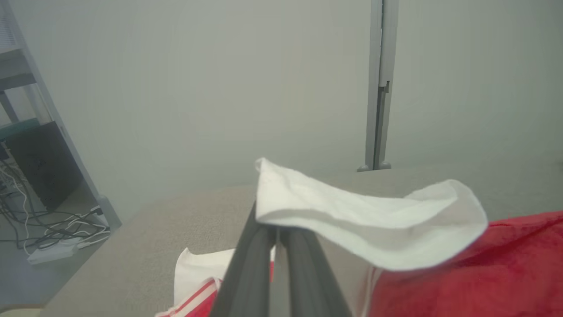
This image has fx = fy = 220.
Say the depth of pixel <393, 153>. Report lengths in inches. 29.3in or so.
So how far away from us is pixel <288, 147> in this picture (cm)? Around 71.7cm.
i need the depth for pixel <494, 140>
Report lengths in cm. Its depth is about 71.3cm.
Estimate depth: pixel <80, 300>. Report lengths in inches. I'd estimate 10.0in.
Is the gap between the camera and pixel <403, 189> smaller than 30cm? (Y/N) N
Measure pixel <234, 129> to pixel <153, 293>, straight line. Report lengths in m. Around 0.503m, point to point.
